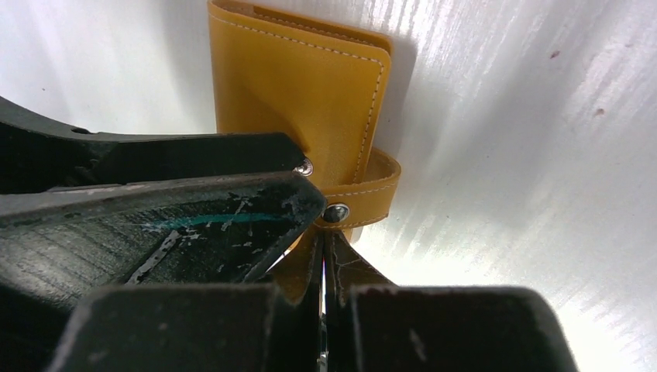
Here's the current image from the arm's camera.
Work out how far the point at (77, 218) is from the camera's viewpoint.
7.0 cm.
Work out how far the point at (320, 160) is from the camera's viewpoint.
13.2 cm.
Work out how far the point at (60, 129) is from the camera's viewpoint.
11.7 cm.
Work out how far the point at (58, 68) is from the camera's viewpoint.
22.4 cm.
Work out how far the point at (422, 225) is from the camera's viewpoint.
14.1 cm.
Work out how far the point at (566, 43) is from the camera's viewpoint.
9.0 cm.
